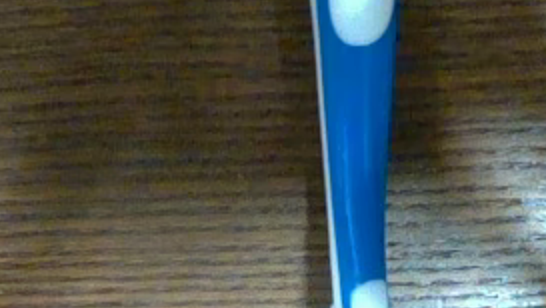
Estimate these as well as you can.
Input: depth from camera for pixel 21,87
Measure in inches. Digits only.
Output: 3.3
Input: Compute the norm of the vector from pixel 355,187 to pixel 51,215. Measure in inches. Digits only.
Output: 1.7
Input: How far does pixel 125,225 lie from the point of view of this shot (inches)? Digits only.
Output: 3.7
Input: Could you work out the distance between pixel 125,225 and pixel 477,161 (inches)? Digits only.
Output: 2.0
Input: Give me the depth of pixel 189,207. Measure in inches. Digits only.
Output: 3.6
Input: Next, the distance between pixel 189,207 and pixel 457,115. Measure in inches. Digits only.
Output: 1.5
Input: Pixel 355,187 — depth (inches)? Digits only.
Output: 3.1
